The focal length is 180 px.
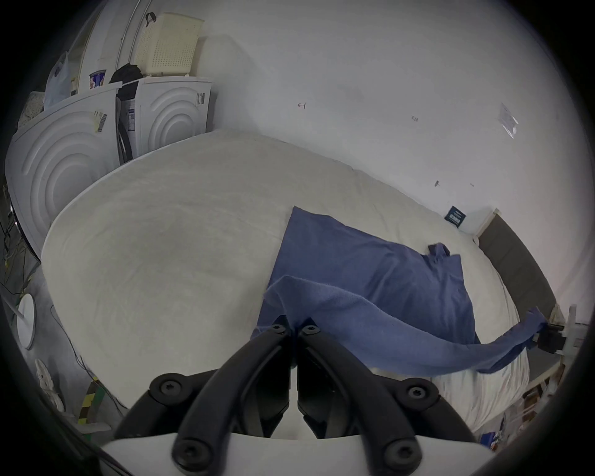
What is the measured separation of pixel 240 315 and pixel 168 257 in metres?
0.159

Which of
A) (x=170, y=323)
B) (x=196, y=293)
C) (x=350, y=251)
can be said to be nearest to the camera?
(x=170, y=323)

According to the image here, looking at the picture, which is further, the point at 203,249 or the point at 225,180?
the point at 225,180

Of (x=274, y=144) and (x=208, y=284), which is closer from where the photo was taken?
(x=208, y=284)

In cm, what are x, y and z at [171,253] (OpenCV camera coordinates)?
(-21.8, 2.5, 25.3)

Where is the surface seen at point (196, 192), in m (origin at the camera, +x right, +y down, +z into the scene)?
(-0.250, -0.114, 0.379)

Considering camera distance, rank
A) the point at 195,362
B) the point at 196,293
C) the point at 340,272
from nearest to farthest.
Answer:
the point at 195,362 < the point at 196,293 < the point at 340,272

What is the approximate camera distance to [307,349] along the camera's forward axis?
0.240 feet

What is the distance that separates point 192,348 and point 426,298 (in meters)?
0.480

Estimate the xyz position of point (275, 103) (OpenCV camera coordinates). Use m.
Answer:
(-0.139, -0.830, 0.872)

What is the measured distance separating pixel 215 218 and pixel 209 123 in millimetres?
1174

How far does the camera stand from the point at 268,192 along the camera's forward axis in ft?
1.510

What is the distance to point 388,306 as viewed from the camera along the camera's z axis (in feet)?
0.977

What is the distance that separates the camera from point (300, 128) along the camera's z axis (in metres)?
0.939

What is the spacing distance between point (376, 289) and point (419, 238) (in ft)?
1.241

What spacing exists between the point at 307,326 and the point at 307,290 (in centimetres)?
4.0

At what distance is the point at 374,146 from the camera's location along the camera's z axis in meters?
0.887

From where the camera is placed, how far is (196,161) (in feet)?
1.606

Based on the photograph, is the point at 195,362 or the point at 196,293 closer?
the point at 195,362

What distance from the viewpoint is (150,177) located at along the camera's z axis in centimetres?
37.3

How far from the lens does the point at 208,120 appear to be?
3.327 feet

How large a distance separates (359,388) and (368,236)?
1.407 feet

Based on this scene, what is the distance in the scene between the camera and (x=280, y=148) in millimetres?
792
